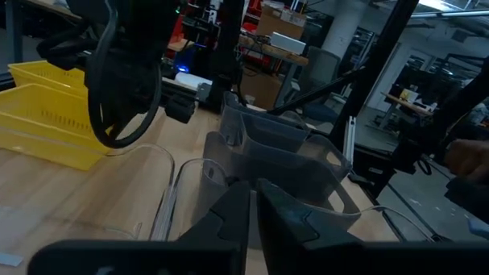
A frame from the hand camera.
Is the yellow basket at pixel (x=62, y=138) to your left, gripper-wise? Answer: yes
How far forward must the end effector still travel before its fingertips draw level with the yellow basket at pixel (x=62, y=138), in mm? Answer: 202 mm
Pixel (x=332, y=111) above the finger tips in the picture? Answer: yes
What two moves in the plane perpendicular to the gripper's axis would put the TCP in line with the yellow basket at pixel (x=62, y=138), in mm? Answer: left 219 mm / down 41 mm
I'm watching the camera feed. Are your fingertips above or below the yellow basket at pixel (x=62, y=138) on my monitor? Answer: below
